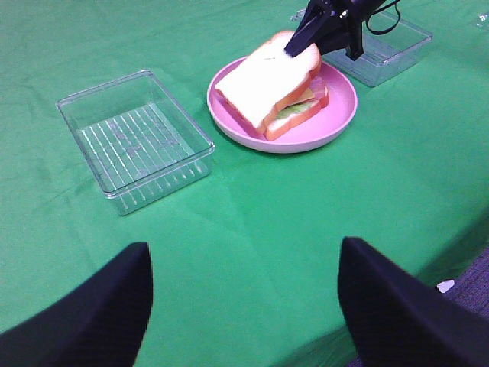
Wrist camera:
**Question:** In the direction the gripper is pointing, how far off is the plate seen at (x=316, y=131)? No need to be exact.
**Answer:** 16 in

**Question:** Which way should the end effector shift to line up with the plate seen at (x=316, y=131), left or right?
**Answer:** right

